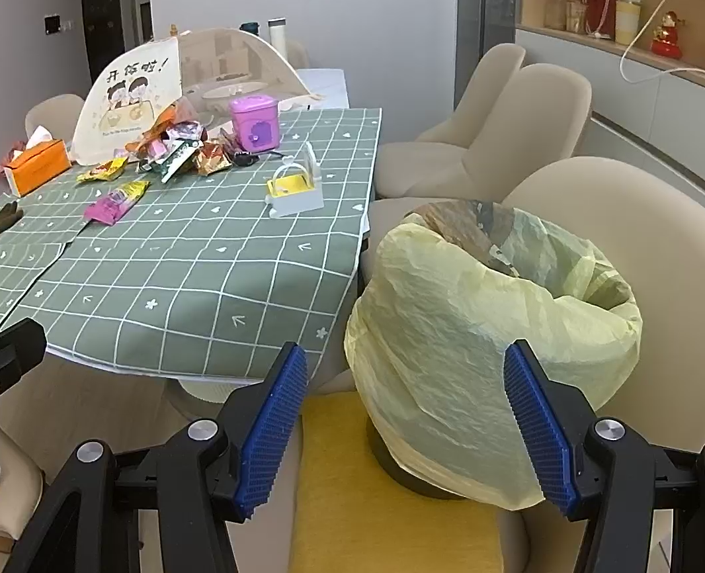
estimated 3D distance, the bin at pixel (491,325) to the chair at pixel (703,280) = 191 millimetres.
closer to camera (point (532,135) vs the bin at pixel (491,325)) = The bin at pixel (491,325).
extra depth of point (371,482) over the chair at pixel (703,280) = 206 millimetres.
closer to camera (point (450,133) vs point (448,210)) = Point (448,210).
